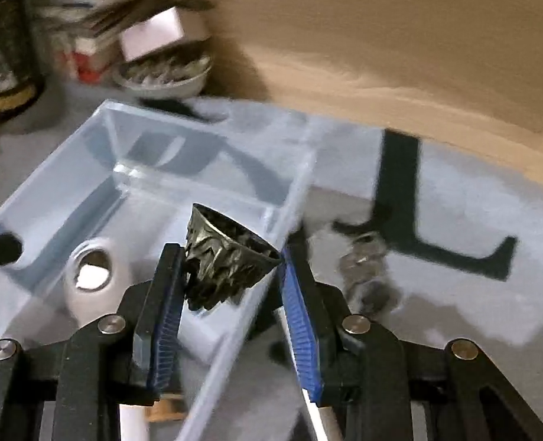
How far from the surface at (316, 13) is the surface at (509, 186)?
A: 13.7 cm
B: 26.2 cm
C: 50.0 cm
D: 95.5 cm
B: 26.2 cm
What's the range from the camera to the surface at (363, 291)?
A: 25.0 cm
B: 71.3 cm
C: 42.2 cm
A: 25.0 cm
I wonder if the surface at (246, 267) is further away from the camera than the surface at (509, 186).
A: No
B: Yes
A: No
Give me the depth of the surface at (6, 303).
A: 6.3 cm
B: 9.3 cm
C: 13.9 cm
D: 20.6 cm
D: 20.6 cm
The surface at (316, 13): more than 20 cm from the lens or not?
A: No
B: Yes
B: Yes
Of the surface at (426, 262) and the surface at (130, 47), is the latter farther from the camera?
A: Yes
B: No
A: Yes
Taking depth into account, what's the distance between the surface at (426, 262) and the surface at (6, 303)?
A: 17.7 cm
B: 10.0 cm
C: 56.2 cm
D: 31.6 cm
D: 31.6 cm
Please give distance of the surface at (246, 267) from the surface at (363, 291).
A: 15.8 cm
B: 23.7 cm
A: 15.8 cm
